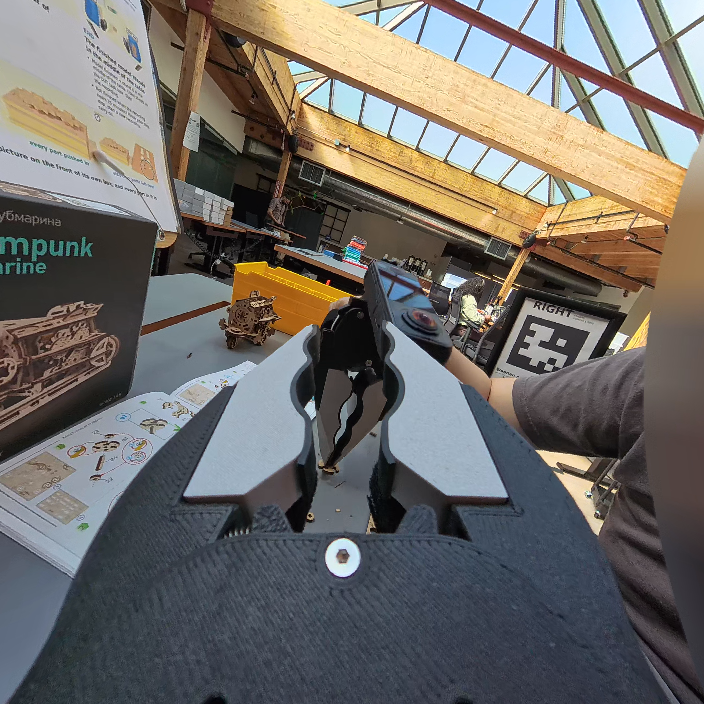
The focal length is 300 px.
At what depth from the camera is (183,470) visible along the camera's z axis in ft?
0.225

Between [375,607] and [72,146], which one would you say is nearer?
[375,607]

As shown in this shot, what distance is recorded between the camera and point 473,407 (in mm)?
85

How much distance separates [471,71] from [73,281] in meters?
4.864

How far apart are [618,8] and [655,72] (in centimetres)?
94.5

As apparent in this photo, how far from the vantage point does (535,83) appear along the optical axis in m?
4.487

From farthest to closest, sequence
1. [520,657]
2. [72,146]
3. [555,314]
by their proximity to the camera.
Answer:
[555,314]
[72,146]
[520,657]

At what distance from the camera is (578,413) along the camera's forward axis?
35.9 cm

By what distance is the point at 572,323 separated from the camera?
2.576ft

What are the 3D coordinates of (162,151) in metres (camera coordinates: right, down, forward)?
(-0.254, -0.270, 0.397)

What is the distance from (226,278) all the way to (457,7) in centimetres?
408.3

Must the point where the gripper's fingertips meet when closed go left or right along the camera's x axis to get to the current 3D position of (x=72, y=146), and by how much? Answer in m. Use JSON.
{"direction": "left", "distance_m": 0.262}

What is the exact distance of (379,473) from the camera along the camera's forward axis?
0.079 metres

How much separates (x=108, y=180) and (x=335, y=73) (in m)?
4.521

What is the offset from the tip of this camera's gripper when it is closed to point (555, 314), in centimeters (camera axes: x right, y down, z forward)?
(55.1, -8.8, 64.7)

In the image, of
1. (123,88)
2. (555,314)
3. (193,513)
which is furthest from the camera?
(555,314)

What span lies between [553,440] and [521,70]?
247.86 inches

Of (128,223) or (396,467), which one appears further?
(128,223)

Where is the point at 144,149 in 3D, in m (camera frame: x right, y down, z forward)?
(-0.257, -0.252, 0.366)

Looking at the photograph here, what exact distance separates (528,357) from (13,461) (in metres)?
0.981

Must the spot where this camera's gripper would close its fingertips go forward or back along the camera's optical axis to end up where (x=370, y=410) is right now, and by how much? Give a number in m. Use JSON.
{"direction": "forward", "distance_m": 0.118}

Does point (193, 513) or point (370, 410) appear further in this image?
point (370, 410)

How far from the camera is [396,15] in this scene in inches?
175.08

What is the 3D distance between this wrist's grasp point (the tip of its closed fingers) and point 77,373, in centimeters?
22.2

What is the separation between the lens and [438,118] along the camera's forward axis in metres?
3.646

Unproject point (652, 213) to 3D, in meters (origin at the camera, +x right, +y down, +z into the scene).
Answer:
(3.905, -1.792, 3.833)

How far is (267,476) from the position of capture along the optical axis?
0.220ft
